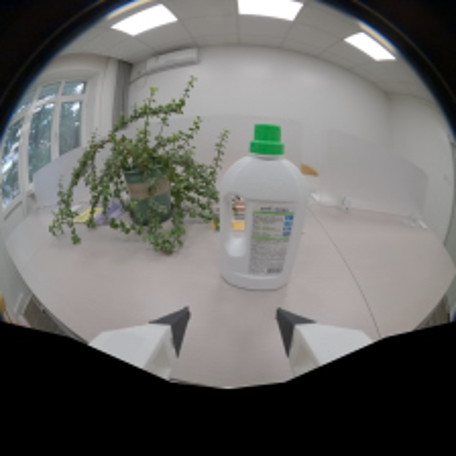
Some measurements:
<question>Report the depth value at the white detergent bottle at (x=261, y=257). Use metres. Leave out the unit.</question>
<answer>0.263</answer>
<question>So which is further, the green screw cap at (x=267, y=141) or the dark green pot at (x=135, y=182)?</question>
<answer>dark green pot</answer>
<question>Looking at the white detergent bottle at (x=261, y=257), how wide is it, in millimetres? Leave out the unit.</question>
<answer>119</answer>
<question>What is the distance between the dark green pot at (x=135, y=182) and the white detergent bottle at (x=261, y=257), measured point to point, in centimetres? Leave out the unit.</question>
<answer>37.7</answer>
